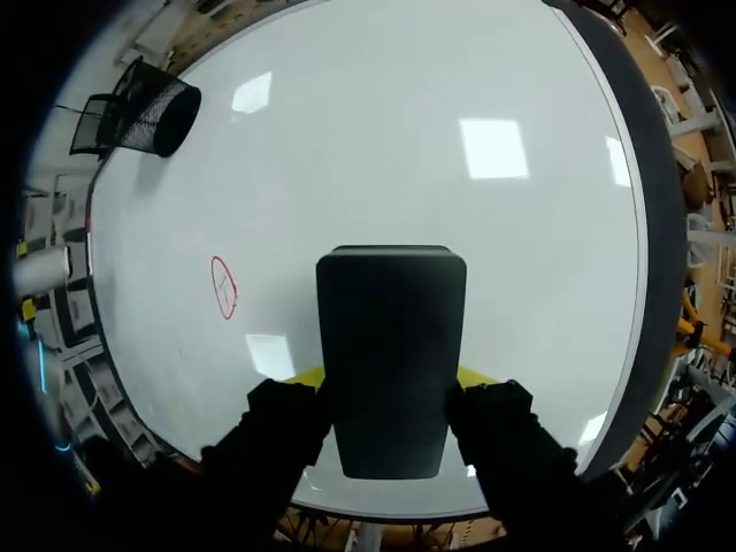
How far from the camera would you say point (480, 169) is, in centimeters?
12.3
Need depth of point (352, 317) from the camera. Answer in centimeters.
7.4
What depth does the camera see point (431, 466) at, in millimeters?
84
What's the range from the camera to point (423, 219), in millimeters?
133
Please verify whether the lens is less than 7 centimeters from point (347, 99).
No.
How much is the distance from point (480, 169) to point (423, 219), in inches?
1.8
